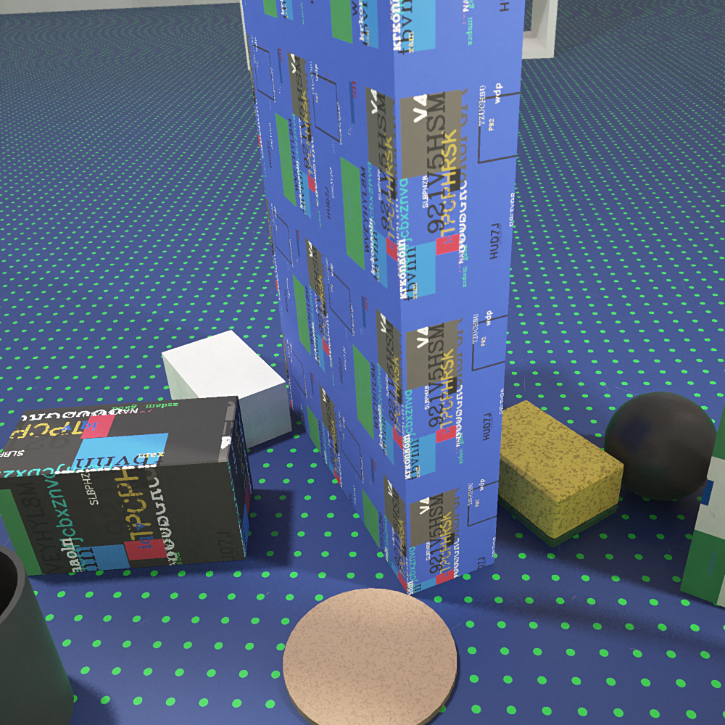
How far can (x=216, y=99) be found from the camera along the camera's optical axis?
1524 mm

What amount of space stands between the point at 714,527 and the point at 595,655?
8.8 cm

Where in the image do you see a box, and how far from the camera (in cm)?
[127, 486], 41.8 cm

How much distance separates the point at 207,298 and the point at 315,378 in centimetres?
29.9

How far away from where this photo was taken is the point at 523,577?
43.0 cm

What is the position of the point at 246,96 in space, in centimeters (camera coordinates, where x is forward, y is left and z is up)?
(153.9, 23.3, 53.7)

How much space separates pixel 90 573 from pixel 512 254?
1.759 feet

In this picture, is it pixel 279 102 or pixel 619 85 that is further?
pixel 619 85

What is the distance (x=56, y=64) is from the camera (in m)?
1.972

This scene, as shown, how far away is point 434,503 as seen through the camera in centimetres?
39.6

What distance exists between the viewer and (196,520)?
0.434 metres

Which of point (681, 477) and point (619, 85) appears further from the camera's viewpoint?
point (619, 85)

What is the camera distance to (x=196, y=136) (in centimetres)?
128.8

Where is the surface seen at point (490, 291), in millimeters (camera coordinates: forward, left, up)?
(345, -58, 32)

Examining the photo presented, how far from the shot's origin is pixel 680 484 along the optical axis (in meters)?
0.444

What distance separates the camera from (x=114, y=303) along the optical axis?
75.7cm

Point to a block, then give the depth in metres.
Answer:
[231, 376], 0.546 metres

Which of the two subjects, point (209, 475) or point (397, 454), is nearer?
point (397, 454)

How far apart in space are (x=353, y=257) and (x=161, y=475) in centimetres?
16.1
